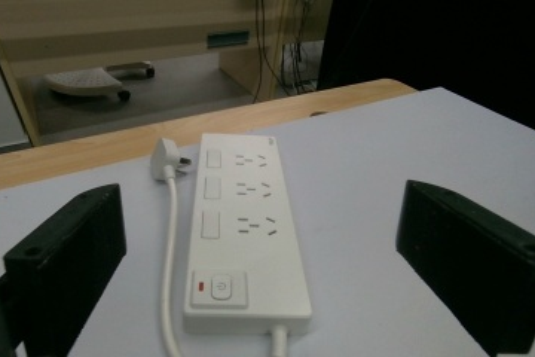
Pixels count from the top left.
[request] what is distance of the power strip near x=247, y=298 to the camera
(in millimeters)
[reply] 216 mm
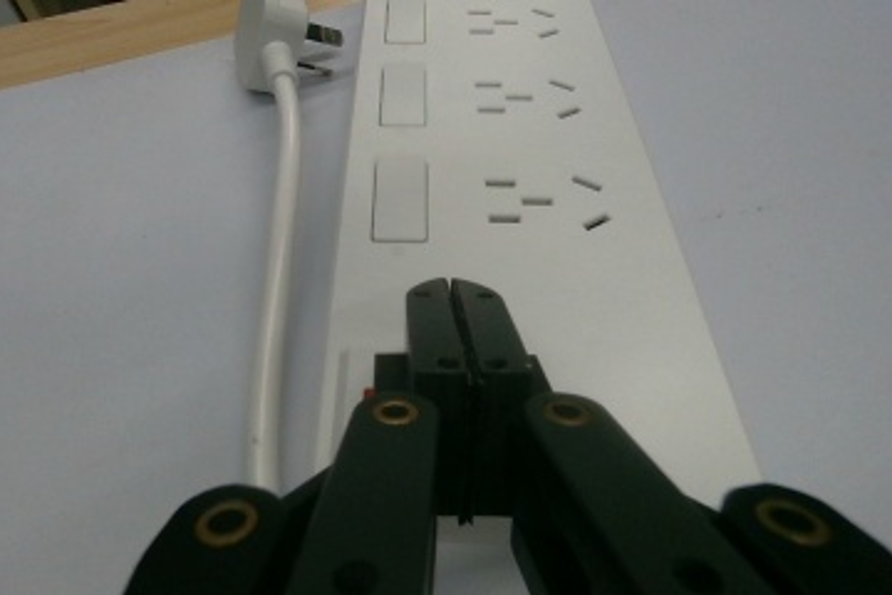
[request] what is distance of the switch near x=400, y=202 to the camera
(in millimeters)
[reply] 140 mm
